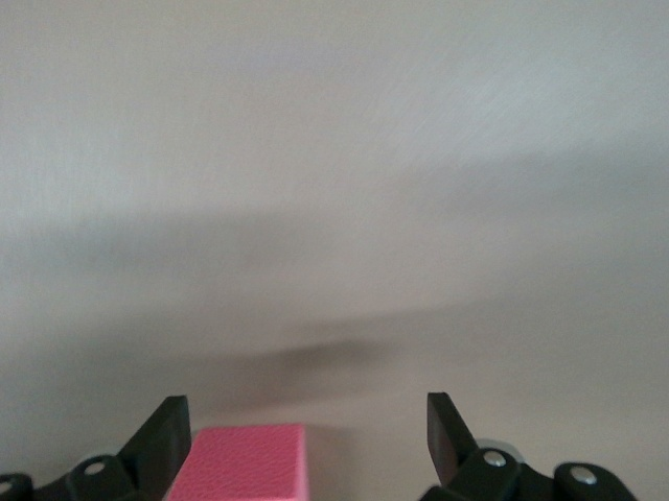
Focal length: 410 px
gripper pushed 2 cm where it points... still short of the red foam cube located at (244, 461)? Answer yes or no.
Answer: yes
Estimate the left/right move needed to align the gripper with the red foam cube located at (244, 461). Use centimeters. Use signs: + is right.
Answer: -3.8
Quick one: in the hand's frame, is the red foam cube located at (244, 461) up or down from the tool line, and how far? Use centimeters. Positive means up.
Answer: -5.5
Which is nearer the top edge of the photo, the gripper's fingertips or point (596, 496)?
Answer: the gripper's fingertips
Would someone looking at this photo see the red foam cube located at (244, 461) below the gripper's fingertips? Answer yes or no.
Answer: yes
